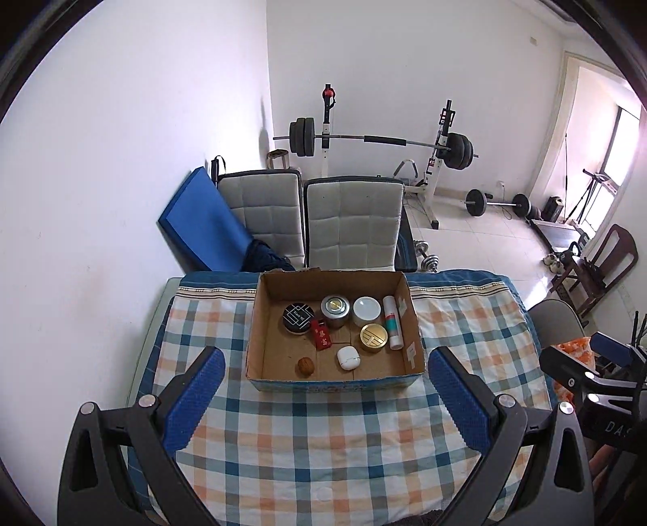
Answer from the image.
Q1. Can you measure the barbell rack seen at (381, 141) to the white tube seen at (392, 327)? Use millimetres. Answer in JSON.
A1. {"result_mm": 1648}

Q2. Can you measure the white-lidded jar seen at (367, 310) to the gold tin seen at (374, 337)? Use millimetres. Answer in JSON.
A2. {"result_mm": 68}

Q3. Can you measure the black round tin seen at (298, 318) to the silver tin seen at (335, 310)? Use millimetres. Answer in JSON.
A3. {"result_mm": 86}

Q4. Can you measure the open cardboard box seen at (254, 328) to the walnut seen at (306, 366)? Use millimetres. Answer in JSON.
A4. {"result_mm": 135}

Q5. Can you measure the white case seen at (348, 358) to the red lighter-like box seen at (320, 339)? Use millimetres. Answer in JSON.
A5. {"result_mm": 77}

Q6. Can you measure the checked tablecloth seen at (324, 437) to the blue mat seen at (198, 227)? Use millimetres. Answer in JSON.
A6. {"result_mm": 751}

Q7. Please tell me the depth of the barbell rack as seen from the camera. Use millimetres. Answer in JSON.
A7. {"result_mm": 1691}

